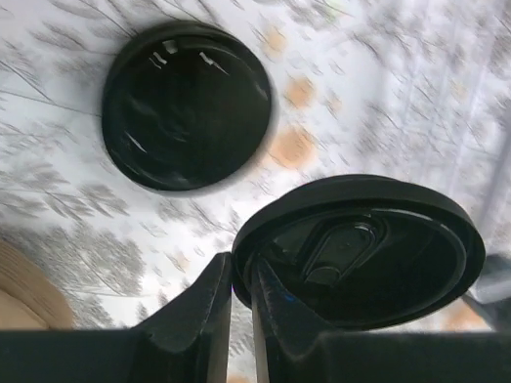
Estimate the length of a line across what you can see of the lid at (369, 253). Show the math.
Real size ≈ 8.7 cm
Opposite edges: (243, 225), (476, 277)
Size in pixels = √((476 − 243)² + (277 − 225)²) = 239 px
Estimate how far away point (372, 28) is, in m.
0.257
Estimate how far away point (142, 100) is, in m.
0.185
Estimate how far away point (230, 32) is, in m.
0.227
